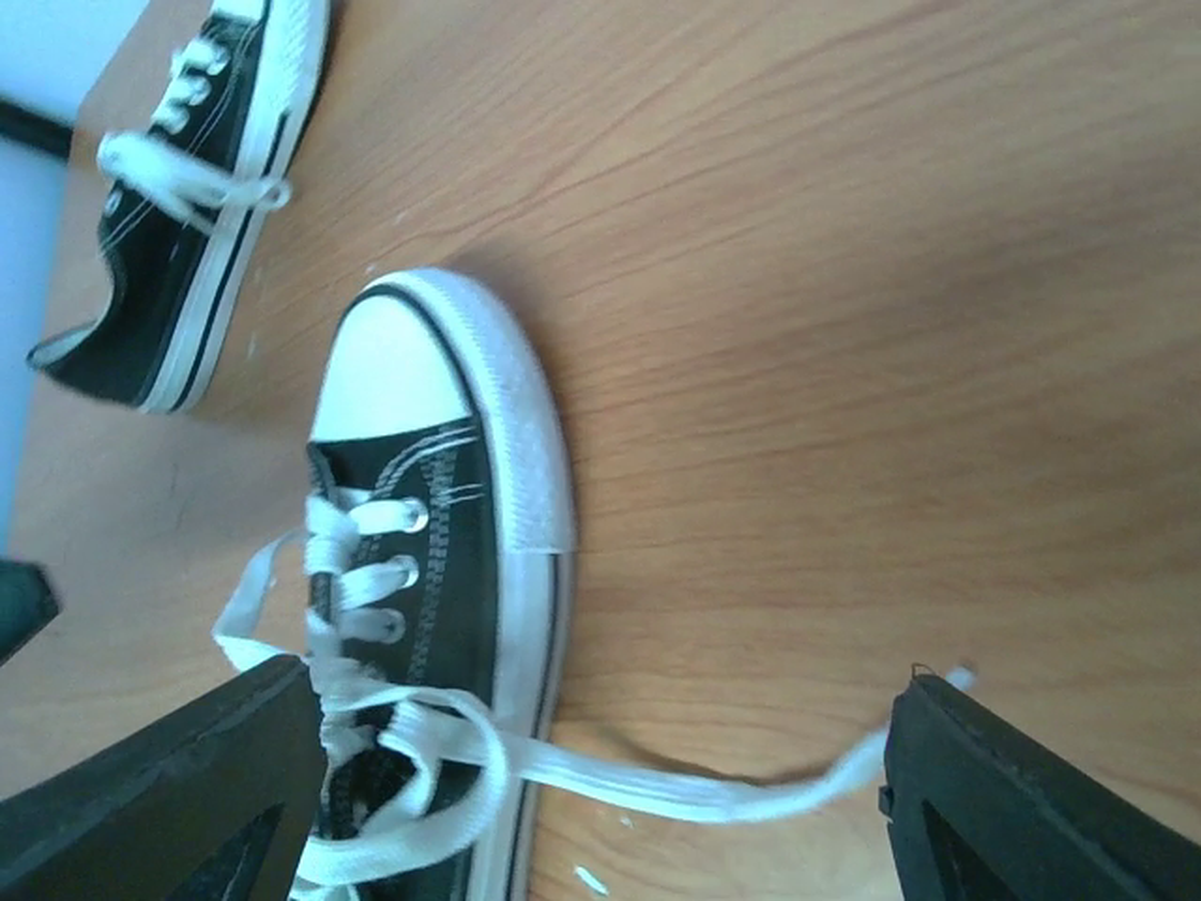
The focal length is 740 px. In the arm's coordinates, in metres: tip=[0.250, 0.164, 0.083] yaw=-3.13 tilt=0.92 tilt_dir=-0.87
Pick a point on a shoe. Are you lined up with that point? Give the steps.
Shoe: pixel (197, 179)
Spot straight below the gripper: (844, 675)
Offset right in the picture ≈ -0.267 m
Offset up in the picture ≈ 0.200 m
Picture right, in the arm's axes = (cos(yaw), sin(yaw)) = (cos(-3.13), sin(-3.13)) = (-1.000, -0.012)
Picture up, in the arm's axes = (-sin(yaw), cos(yaw)) = (0.012, -1.000)
Move = offset right × picture right + offset up × picture up = -0.267 × (-1.000, -0.012) + 0.200 × (0.012, -1.000) = (0.269, -0.197) m
New position = tip + move = (0.250, 0.164) + (0.269, -0.197) = (0.519, -0.033) m
Length of the move = √(0.269² + (-0.197)²) = 0.333 m
Lined up (within 0.02 m)? 0.333 ≥ 0.02, so no
